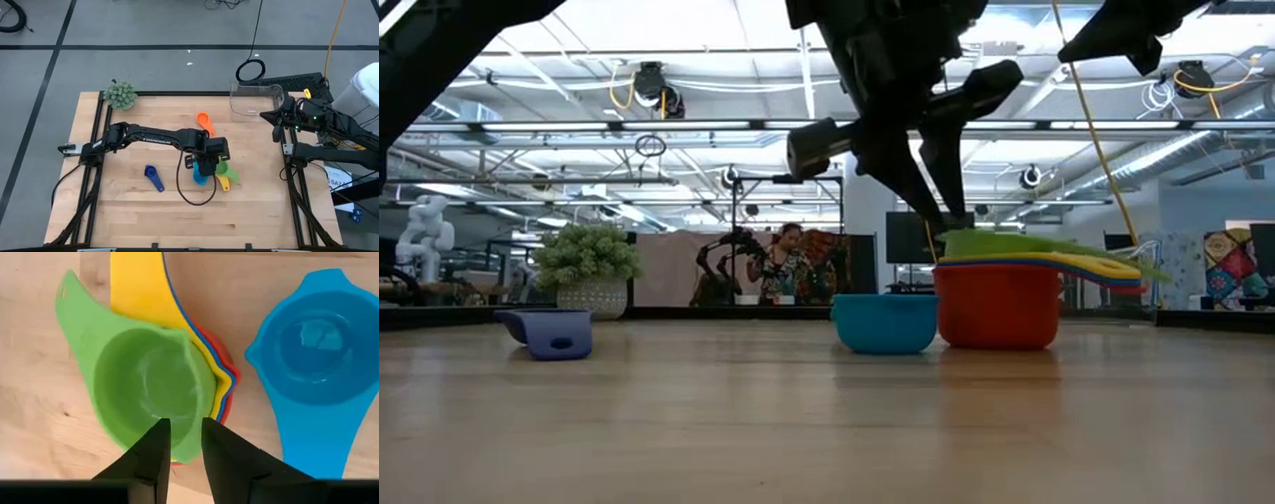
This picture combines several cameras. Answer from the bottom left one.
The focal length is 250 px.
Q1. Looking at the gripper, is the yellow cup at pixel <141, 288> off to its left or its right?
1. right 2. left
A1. 2

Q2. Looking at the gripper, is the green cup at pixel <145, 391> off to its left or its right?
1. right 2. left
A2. 2

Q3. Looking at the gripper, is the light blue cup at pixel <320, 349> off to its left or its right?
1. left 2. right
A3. 2

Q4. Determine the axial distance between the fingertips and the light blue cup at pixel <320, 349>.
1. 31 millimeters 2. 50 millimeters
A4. 2

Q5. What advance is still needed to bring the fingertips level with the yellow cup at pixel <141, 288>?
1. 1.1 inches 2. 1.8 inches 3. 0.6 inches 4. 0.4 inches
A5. 2

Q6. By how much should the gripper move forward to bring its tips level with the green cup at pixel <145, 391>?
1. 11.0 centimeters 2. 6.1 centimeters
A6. 2

